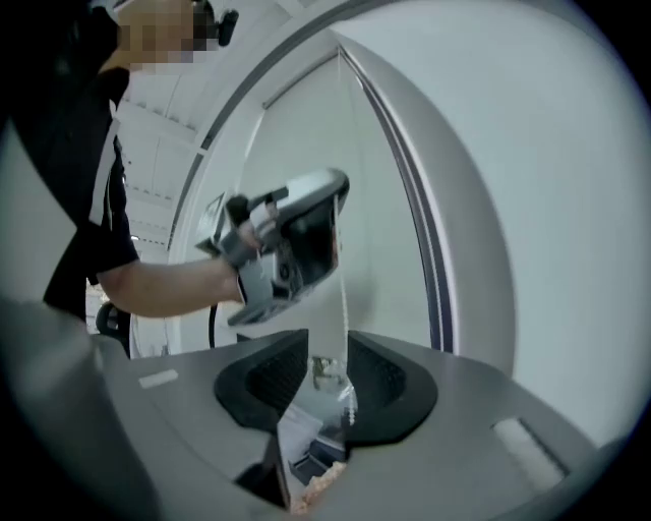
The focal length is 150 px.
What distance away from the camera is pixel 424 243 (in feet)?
0.907

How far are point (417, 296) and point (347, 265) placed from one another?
0.175 m

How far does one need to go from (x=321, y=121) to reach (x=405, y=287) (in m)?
0.674

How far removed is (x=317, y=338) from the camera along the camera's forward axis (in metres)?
0.387

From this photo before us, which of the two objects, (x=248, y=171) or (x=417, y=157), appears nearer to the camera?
(x=417, y=157)

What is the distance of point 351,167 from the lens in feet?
1.329

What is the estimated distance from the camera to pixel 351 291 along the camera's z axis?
0.362 meters

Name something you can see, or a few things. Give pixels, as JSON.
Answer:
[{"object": "chain", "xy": [344, 294]}]

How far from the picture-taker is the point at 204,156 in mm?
1318

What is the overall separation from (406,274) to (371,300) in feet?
0.314

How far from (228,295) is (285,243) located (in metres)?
0.095

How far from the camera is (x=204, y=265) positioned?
160mm

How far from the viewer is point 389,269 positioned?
1.058 feet

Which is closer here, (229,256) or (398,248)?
(229,256)

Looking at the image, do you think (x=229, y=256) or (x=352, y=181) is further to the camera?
(x=352, y=181)

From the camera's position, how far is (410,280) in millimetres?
296

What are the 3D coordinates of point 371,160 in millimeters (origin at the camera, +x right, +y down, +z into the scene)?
(114, -267, 372)

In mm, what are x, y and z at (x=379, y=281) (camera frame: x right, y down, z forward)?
(111, 52, 330)
